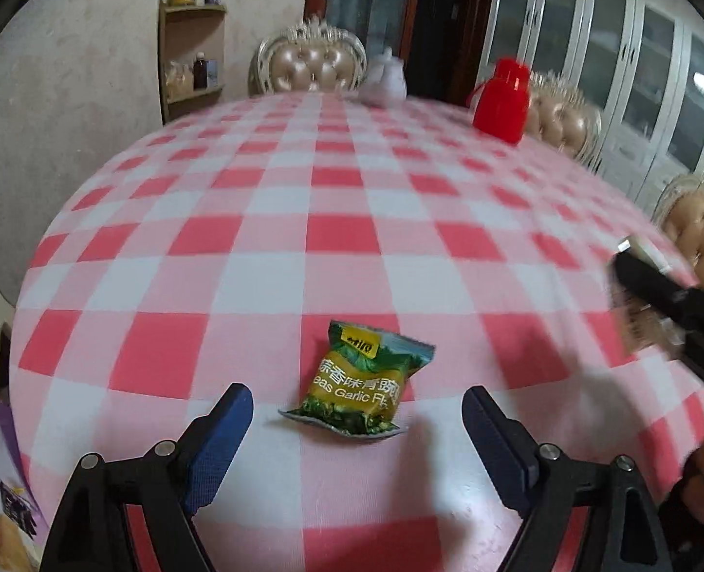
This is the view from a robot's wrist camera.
For this image, is the spot at pixel (183, 189) less than 67 cm away from the camera? (Y/N)
Y
Note to self: check how much farther the spot at pixel (463, 71) is from the camera than the checked desk at (341, 232). (Unit: centimetres) Reply in plain English.
Something like 172.9 cm.
Could you check if the green garlic-pea packet at (361, 384) is closer to the camera than 6 cm? (Y/N)
N
ok so the spot at pixel (183, 397) and the spot at pixel (460, 75), which one is further away from the camera in this shot
Reply in plain English.
The spot at pixel (460, 75) is further.
